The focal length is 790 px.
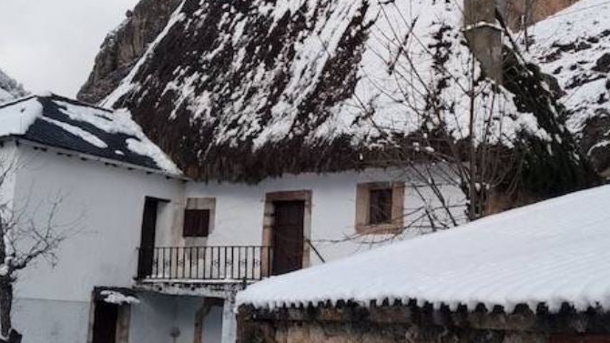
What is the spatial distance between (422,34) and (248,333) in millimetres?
11238

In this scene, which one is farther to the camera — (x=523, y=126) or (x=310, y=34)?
(x=310, y=34)

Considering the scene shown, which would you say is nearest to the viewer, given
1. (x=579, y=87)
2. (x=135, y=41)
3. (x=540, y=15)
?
(x=579, y=87)

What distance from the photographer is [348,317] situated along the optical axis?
179 inches

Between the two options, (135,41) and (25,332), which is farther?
(135,41)

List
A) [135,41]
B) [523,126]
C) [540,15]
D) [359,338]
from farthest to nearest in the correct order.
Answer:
[135,41]
[540,15]
[523,126]
[359,338]

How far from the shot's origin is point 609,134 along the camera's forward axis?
87.2 feet

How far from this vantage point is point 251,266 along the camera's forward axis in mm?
16162

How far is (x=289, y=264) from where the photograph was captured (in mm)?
15931

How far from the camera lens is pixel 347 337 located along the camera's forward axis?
4.78 meters

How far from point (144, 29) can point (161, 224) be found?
34239 millimetres

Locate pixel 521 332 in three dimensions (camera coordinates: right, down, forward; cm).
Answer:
(99, 74, 362)

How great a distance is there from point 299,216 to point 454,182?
14.2 feet

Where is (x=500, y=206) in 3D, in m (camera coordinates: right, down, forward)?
(3.30, 0.58, 13.38)

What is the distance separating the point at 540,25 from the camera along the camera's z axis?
38355 millimetres

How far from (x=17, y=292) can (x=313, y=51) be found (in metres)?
7.83

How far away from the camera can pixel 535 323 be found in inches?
129

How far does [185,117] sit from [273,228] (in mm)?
3722

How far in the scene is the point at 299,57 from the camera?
17444 millimetres

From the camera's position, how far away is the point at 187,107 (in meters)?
18.2

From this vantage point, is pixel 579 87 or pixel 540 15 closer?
pixel 579 87

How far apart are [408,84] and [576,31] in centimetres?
2420

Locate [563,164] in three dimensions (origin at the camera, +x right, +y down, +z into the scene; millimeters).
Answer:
(4582, -130, 14061)
